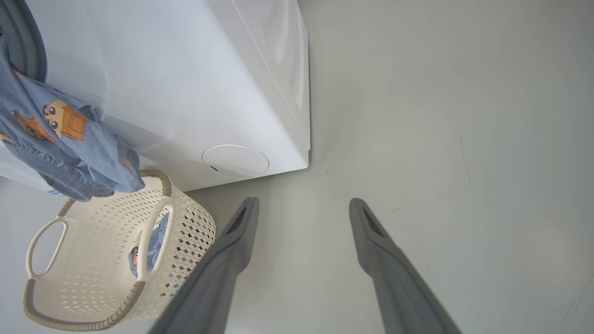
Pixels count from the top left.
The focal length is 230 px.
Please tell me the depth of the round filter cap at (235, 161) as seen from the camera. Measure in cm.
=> 36 centimetres
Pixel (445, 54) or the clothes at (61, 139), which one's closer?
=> The clothes at (61, 139)
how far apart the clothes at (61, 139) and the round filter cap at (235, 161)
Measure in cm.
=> 21 centimetres
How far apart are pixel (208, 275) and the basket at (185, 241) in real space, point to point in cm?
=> 31 centimetres
